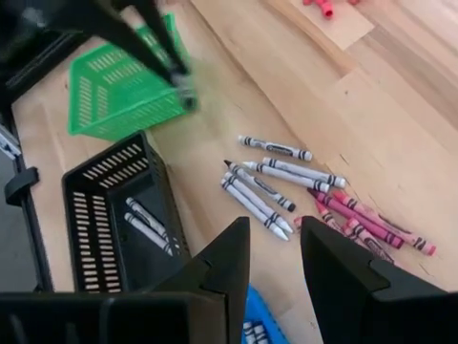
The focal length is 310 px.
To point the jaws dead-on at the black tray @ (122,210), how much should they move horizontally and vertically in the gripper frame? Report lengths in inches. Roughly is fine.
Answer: 6 inches left / 4 inches down
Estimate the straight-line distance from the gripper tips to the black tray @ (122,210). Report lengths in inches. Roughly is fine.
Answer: 12 inches
